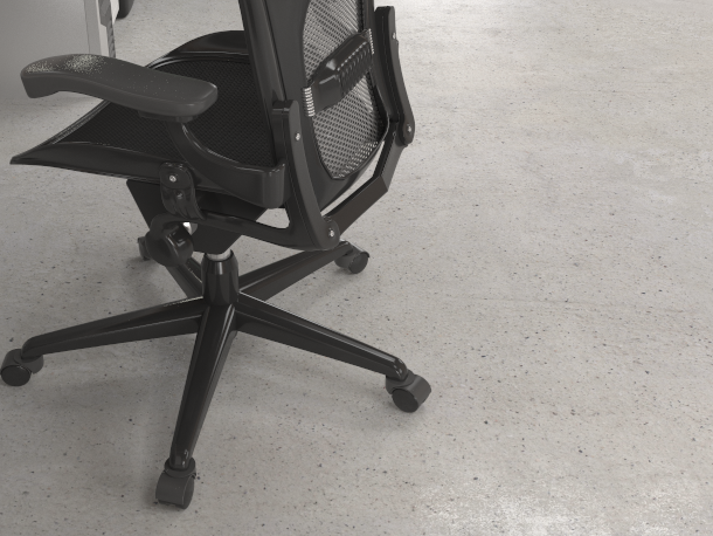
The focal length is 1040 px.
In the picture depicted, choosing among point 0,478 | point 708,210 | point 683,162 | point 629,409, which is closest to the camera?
point 0,478

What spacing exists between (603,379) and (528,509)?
372 mm

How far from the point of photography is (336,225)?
61.4 inches

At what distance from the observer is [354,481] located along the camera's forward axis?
1.74m

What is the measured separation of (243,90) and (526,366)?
0.74m

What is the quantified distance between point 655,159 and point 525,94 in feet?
1.65

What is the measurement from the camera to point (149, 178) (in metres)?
1.53

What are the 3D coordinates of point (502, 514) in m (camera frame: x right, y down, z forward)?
(0.23, 0.38, 1.69)

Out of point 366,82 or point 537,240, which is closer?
point 366,82

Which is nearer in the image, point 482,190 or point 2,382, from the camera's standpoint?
point 2,382

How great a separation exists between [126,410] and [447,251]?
82 centimetres

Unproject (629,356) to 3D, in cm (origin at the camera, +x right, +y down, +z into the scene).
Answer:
(52, 17, 203)

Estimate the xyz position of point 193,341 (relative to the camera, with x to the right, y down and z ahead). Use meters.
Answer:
(-0.32, 0.14, 2.04)

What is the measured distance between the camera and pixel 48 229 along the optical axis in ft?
7.82

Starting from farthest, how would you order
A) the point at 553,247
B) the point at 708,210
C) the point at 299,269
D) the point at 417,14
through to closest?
the point at 417,14
the point at 708,210
the point at 553,247
the point at 299,269

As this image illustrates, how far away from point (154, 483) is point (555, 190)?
4.29 ft

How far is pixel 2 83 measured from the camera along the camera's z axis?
2.98 meters

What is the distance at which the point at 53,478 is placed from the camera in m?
1.73

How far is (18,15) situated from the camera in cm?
287

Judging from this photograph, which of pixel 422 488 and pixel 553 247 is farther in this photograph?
pixel 553 247

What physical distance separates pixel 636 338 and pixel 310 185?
2.90ft

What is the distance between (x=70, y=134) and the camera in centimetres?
180

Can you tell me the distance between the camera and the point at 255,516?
1.67m
